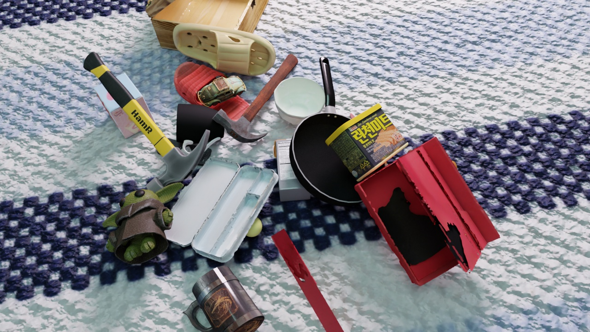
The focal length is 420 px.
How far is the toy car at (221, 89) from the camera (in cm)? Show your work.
Edge pixels: (198, 99), (242, 80)
Physical size across the line of sight ≈ 10.6 cm
Apparent size = √((242 - 198)² + (99 - 80)²) = 48 px
Depth = focal length × physical size / apparent size = 420 × 10.6 / 48 = 92.8 cm
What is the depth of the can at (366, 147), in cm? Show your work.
Edge pixels: (341, 160), (392, 122)
Physical size across the line of sight ≈ 12.4 cm
Apparent size = √((392 - 341)² + (160 - 122)²) = 64 px
Depth = focal length × physical size / apparent size = 420 × 12.4 / 64 = 81.4 cm
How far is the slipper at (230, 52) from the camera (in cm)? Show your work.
Edge pixels: (174, 42), (275, 58)
Physical size across the line of sight ≈ 24.6 cm
Apparent size = √((275 - 174)² + (58 - 42)²) = 102 px
Depth = focal length × physical size / apparent size = 420 × 24.6 / 102 = 101.3 cm
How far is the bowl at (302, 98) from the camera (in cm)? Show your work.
Edge pixels: (274, 101), (325, 101)
Physical size across the line of sight ≈ 11.5 cm
Apparent size = 325 - 274 = 51 px
Depth = focal length × physical size / apparent size = 420 × 11.5 / 51 = 94.7 cm
